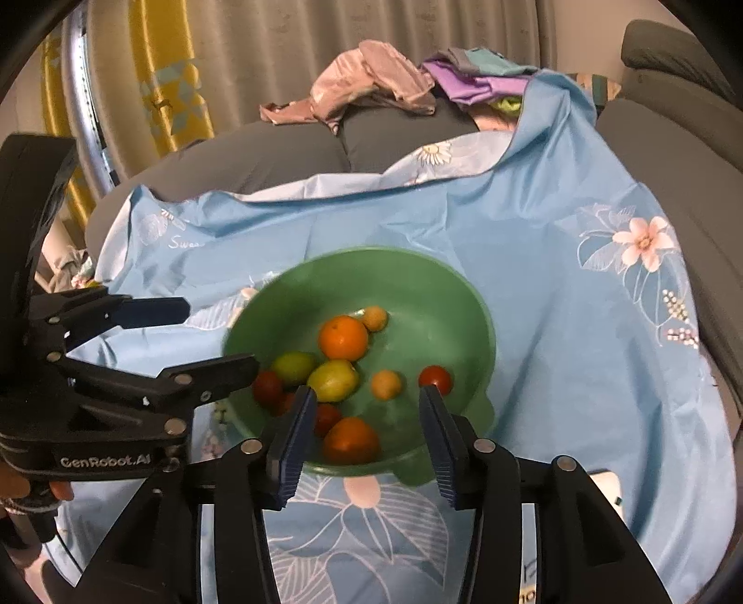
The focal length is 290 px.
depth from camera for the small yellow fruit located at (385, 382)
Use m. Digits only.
0.232
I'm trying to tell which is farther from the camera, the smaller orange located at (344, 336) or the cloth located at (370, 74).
cloth
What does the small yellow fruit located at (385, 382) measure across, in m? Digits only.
0.026
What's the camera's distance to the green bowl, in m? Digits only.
0.261
